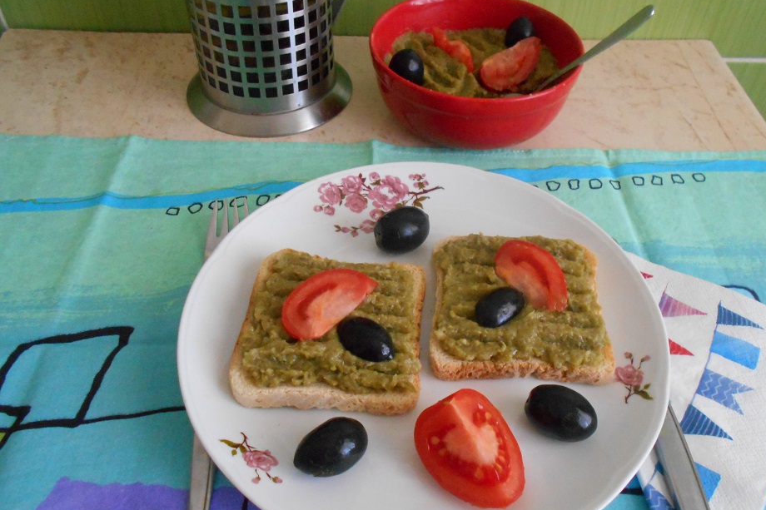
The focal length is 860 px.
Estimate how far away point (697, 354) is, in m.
0.475
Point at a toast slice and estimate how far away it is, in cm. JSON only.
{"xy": [325, 357], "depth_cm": 42.9}
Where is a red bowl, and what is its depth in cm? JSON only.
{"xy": [470, 111], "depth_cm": 56.3}
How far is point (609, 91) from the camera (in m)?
0.692
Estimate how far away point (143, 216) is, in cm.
55.1
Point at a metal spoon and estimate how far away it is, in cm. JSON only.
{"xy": [604, 44], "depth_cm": 55.3}
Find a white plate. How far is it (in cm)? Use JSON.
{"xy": [392, 462], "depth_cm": 40.8}
